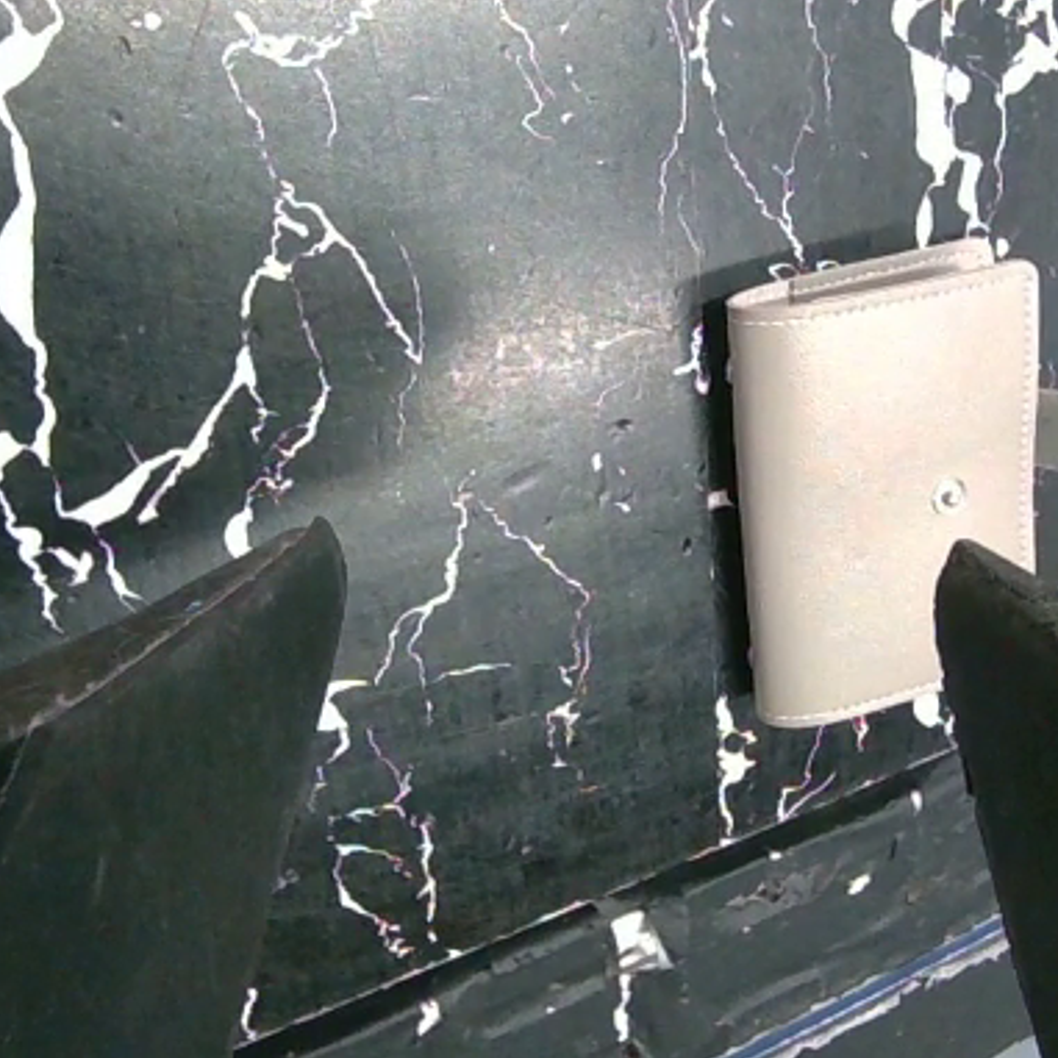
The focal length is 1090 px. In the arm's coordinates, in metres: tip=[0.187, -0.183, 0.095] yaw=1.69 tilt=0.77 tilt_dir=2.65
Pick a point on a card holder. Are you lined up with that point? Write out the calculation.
Card holder: at (898, 426)
Where the gripper would land if it went straight down: (444, 421)
Offset right in the picture: about 0.095 m
Offset up in the picture: about -0.007 m
Picture right, in the arm's axes = (cos(yaw), sin(yaw)) = (cos(1.69), sin(1.69)) = (-0.119, 0.993)
Picture up, in the arm's axes = (-sin(yaw), cos(yaw)) = (-0.993, -0.119)
Move = offset right * picture right + offset up * picture up = 0.095 * (-0.119, 0.993) + (-0.007) * (-0.993, -0.119) = (-0.004, 0.095) m
New position = tip + move = (0.187, -0.183) + (-0.004, 0.095) = (0.183, -0.088) m
Length of the move = sqrt((-0.004)^2 + 0.095^2) = 0.095 m
Lined up (within 0.02 m)? 0.095 >= 0.02, so no
